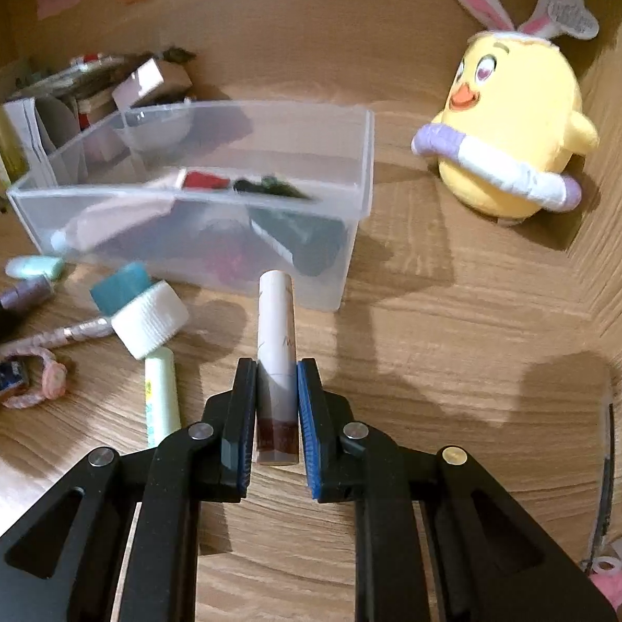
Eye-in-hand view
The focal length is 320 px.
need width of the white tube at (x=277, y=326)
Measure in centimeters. 1.3 centimeters
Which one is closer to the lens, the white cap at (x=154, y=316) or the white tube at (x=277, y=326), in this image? the white tube
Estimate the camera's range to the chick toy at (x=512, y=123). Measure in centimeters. 16.1 centimeters
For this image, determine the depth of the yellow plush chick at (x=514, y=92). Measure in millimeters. 151 millimeters
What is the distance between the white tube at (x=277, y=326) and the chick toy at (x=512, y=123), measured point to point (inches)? 8.7 inches
